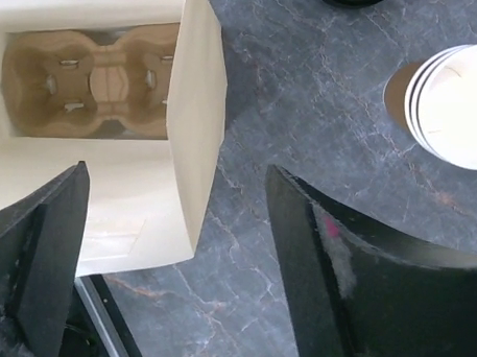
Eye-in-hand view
Q1. How far do the fingertips need to slide left or right to match up with the brown cup carrier near [90, 82]?
A1. Left 0.084 m.

